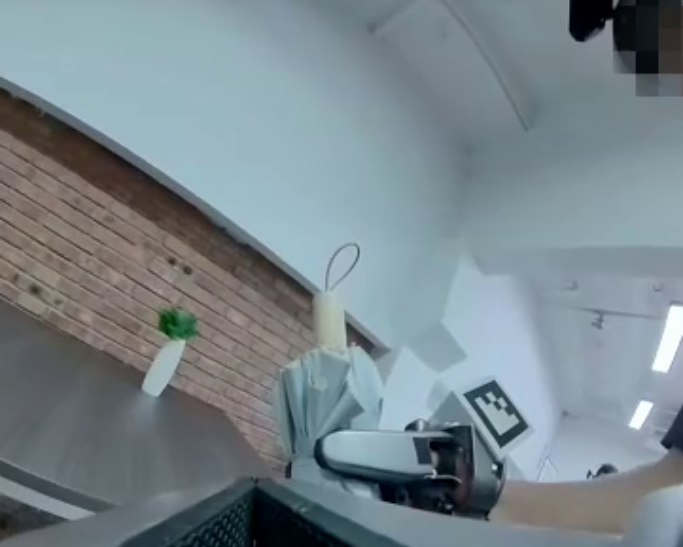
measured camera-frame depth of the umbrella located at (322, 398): 17 centimeters
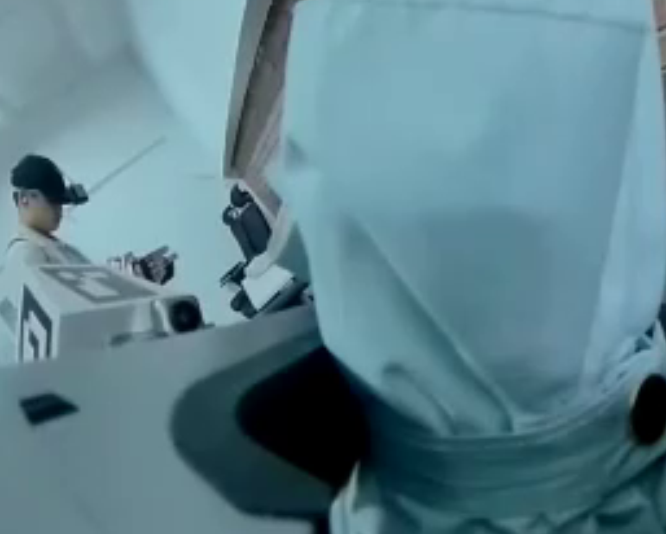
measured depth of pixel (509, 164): 5 centimeters
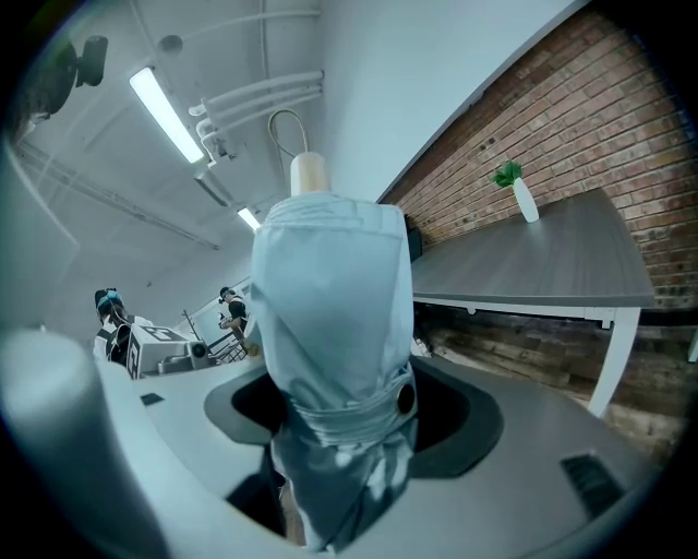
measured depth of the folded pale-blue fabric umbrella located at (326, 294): 7 centimeters
